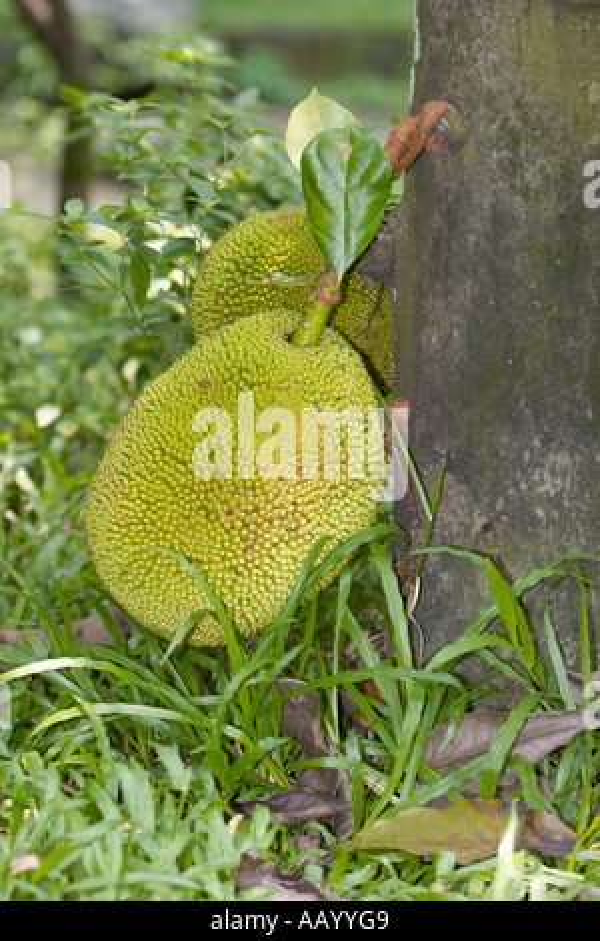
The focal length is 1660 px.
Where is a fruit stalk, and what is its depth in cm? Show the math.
Position in the image: (319, 311)
Endpoints: (301, 347), (335, 273)
Size in the image = sqrt((335 - 301)^2 + (347 - 273)^2) = 81 px
True size: about 8.2 cm
Depth = focal length * true size / size in the image = 1660 * 8.2 / 81 = 168.0 cm
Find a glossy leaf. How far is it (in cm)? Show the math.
Position in the image: (345, 193)
Endpoints: (341, 279), (347, 129)
Size in the image = sqrt((347 - 341)^2 + (279 - 129)^2) = 150 px
True size: about 14.7 cm
Depth = focal length * true size / size in the image = 1660 * 14.7 / 150 = 162.7 cm
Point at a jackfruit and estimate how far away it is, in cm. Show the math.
Position in the image: (235, 475)
Endpoints: (131, 611), (343, 339)
Size in the image = sqrt((343 - 131)^2 + (611 - 339)^2) = 345 px
True size: about 33.7 cm
Depth = focal length * true size / size in the image = 1660 * 33.7 / 345 = 162.2 cm
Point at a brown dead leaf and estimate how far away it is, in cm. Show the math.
Position in the image: (467, 831)
Endpoints: (355, 837), (573, 831)
Size in the image = sqrt((573 - 355)^2 + (837 - 831)^2) = 218 px
True size: about 19.2 cm
Depth = focal length * true size / size in the image = 1660 * 19.2 / 218 = 146.2 cm
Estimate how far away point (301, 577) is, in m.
1.62
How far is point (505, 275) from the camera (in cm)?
160.2
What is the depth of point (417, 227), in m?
1.65
